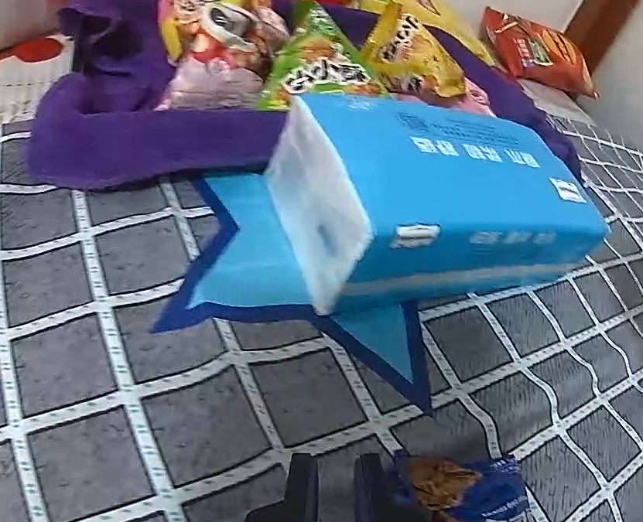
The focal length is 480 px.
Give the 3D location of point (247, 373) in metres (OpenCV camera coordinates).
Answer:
(-0.027, 0.040, 0.165)

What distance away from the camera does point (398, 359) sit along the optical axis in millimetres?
192

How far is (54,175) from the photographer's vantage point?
196mm

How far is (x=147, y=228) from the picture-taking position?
197 millimetres

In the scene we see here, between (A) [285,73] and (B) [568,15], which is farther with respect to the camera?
(B) [568,15]

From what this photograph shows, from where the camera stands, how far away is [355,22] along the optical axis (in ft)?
1.296

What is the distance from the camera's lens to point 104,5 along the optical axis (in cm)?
28.2

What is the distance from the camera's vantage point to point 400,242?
0.551ft

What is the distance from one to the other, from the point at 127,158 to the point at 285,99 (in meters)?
0.086

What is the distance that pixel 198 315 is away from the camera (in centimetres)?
17.6

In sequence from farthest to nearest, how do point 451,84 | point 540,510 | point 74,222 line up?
point 451,84 > point 74,222 > point 540,510

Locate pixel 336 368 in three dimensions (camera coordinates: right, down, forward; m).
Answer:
(0.006, 0.041, 0.180)

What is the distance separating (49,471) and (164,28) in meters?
0.256

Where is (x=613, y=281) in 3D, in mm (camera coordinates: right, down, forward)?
(202, 7, 287)

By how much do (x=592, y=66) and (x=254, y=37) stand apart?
653 mm

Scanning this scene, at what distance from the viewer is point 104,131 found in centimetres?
18.6

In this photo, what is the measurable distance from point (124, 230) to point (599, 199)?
36.8 centimetres

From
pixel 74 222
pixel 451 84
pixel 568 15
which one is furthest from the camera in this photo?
pixel 568 15

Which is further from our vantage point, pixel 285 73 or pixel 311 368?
pixel 285 73

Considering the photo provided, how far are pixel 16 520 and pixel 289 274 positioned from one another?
0.145 metres

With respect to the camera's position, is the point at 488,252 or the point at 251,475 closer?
the point at 251,475

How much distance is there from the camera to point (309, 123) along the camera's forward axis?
0.635 ft

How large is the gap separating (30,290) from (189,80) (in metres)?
0.126
